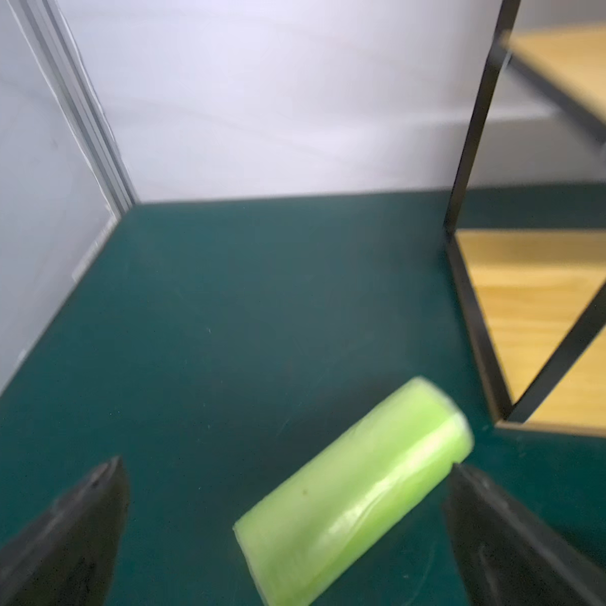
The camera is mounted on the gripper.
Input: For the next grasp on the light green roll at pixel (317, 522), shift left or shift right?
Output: right
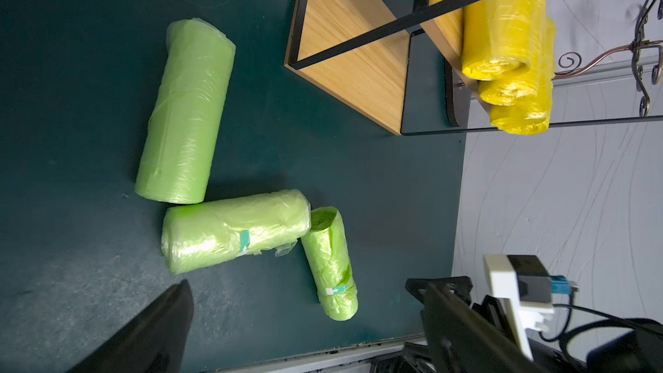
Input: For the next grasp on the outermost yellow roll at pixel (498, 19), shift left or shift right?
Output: right
